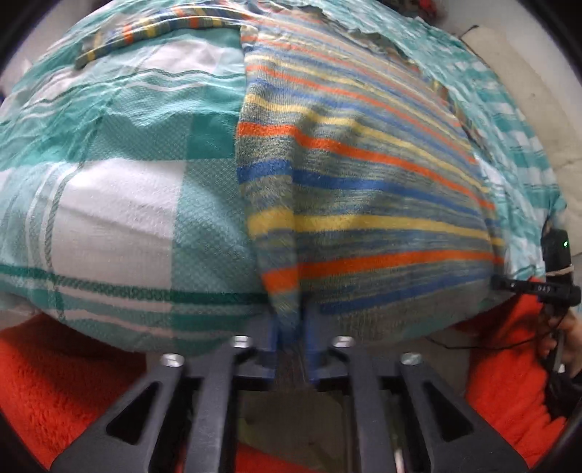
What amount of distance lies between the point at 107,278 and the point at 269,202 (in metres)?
0.089

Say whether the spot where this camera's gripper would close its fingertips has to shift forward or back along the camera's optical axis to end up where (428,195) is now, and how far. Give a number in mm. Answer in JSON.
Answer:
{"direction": "forward", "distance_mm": 32}

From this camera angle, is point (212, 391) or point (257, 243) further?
point (257, 243)

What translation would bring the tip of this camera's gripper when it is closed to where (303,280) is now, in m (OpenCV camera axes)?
(0.008, -0.014, -0.012)

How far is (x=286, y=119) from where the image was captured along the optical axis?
0.129 metres

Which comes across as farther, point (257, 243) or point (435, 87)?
point (435, 87)

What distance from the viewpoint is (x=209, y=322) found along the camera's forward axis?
98 mm

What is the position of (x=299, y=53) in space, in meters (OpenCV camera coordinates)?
(0.012, -0.205, 0.181)

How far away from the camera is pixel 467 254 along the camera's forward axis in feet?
0.565

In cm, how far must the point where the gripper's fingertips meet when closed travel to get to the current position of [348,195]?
7.4

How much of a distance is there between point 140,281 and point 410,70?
53.3cm

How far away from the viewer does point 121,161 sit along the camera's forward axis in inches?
3.92

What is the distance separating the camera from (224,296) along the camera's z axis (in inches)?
3.94

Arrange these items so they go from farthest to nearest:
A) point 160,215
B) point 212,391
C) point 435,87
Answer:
point 435,87, point 160,215, point 212,391

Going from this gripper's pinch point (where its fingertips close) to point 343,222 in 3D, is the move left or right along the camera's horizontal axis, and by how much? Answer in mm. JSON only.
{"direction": "right", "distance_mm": 32}

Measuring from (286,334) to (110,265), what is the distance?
0.294 ft

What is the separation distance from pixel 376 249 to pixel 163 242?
11.9 cm

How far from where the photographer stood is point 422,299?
0.460ft

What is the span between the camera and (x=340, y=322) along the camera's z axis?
0.121 metres

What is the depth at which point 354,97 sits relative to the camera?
0.576 feet

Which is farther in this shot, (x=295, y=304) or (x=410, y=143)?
(x=410, y=143)

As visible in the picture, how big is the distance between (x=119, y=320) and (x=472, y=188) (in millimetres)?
367

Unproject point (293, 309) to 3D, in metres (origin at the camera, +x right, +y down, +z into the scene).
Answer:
(0.002, 0.031, 0.100)

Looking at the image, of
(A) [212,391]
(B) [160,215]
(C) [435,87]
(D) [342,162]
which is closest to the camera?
(A) [212,391]

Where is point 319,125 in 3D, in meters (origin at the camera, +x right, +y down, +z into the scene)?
(0.022, -0.082, 0.142)

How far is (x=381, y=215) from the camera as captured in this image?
0.459 feet

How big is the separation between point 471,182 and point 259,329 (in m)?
0.311
